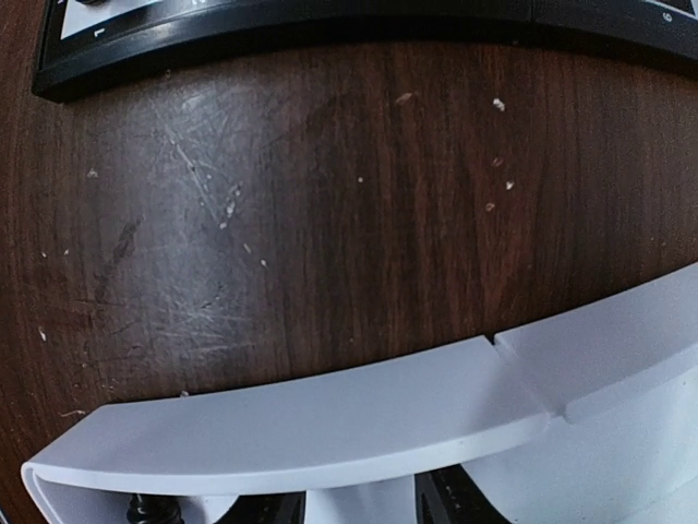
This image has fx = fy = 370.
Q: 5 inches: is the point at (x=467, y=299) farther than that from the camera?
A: No.
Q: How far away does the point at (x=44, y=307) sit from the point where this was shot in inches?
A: 3.9
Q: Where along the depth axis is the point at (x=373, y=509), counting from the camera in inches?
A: 3.9
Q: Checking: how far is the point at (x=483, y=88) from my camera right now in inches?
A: 3.4
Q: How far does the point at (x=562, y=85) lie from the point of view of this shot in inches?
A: 3.3
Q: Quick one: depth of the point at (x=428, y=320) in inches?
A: 3.7
